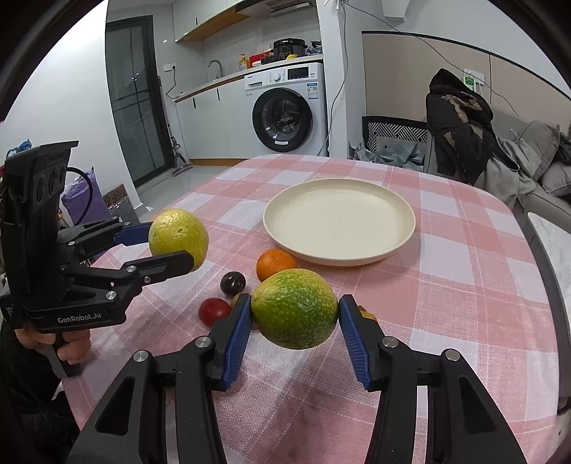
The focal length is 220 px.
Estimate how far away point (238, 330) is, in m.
0.08
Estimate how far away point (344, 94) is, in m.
1.08
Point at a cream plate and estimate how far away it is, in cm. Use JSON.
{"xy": [326, 221], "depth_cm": 29.5}
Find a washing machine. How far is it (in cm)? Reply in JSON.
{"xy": [286, 107], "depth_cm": 145.8}
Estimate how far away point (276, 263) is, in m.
0.20
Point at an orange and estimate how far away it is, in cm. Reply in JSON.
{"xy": [272, 261], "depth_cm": 19.9}
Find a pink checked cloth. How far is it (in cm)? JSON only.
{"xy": [464, 286], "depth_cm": 18.4}
